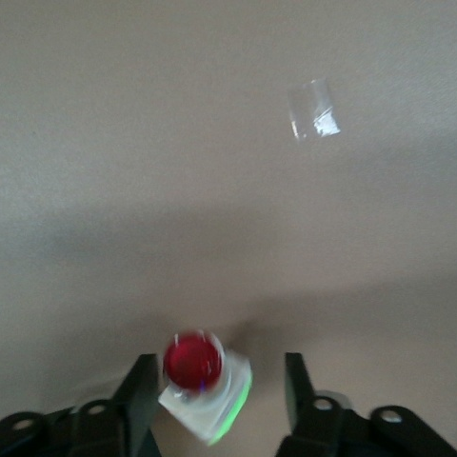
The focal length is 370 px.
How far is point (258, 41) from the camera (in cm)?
18.9
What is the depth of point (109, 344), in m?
0.220
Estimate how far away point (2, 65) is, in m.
0.197
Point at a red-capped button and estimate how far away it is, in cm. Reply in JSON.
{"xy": [193, 364], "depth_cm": 16.8}
